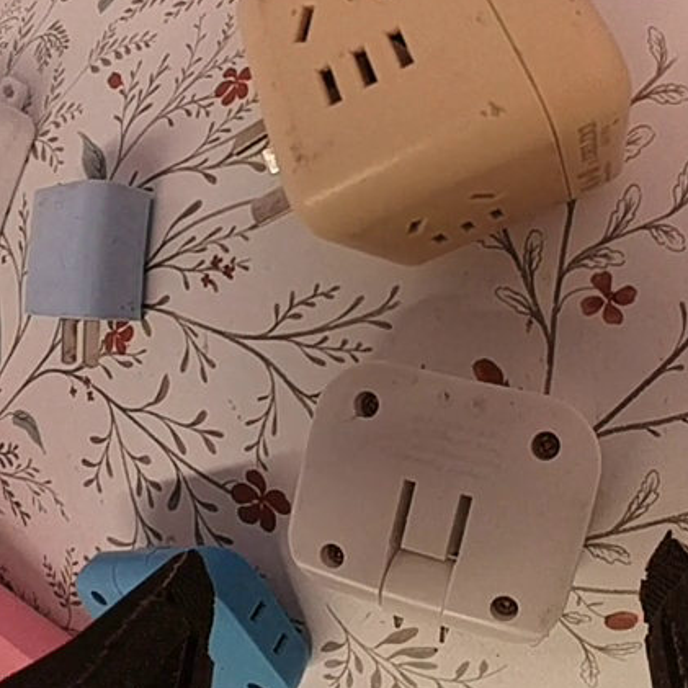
**Sorting objects by depth in ascending order, with depth measured from the camera, which comes last, the light blue plug or the beige cube adapter at (427, 75)?**
the light blue plug

**If one arm comes in from the left edge of the photo and another from the right, which arm is nearer to the light blue plug, left or right?**
left

**If I stand where the camera is, which way do I move my hand to go from the white adapter at (446, 497) to the light blue plug, left or right?**
left

**If the two objects were actually the same size, which would look bigger in the image, the light blue plug or the beige cube adapter at (427, 75)?**
the beige cube adapter

